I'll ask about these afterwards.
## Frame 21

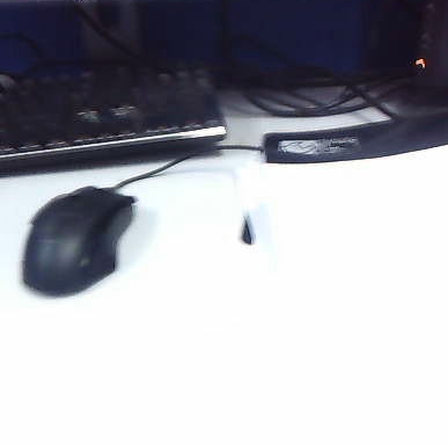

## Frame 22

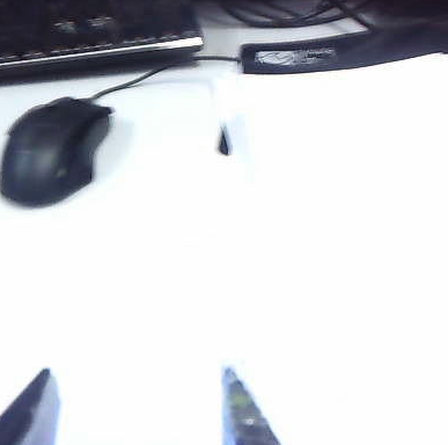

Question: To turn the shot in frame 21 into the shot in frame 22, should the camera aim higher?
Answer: No.

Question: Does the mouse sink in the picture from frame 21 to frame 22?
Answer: No.

